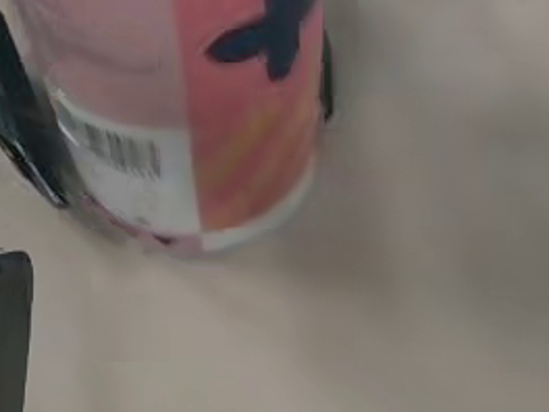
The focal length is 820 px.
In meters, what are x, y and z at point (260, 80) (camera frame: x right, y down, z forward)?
(-0.003, -0.024, 0.153)

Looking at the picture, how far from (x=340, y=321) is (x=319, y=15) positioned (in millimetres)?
70

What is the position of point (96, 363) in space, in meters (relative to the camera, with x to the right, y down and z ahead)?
(-0.040, 0.035, 0.181)

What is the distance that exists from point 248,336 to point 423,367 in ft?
0.127

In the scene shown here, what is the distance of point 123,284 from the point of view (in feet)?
0.630

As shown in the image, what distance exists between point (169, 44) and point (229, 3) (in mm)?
13

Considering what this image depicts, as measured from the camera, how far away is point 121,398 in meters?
0.176

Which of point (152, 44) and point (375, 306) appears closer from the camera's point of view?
point (152, 44)

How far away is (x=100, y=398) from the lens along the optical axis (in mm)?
176

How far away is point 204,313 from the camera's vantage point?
188mm

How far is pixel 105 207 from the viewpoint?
0.194 metres

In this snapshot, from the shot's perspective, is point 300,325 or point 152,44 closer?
point 152,44

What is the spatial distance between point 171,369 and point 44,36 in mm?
78

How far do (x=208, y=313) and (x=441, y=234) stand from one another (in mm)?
59

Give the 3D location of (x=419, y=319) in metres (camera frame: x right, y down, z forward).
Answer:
(0.032, 0.025, 0.185)

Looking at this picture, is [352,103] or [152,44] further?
[352,103]

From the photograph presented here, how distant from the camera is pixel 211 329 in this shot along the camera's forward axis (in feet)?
0.608

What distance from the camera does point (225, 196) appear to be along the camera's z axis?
0.178 meters

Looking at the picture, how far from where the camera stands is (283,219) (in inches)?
7.90

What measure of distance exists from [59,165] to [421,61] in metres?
0.103

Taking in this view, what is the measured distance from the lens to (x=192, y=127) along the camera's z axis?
157mm
